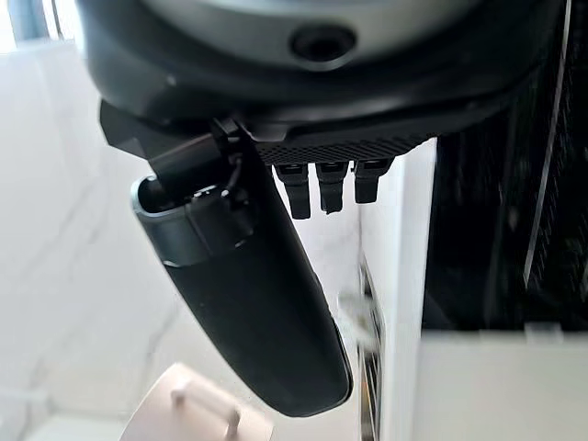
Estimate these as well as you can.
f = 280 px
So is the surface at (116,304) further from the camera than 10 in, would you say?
yes
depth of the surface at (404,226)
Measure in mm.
414 mm
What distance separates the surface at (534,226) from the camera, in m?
0.438 m
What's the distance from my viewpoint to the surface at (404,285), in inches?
17.2 in
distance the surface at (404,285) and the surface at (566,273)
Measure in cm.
26.8 cm
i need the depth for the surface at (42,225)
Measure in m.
0.733 m
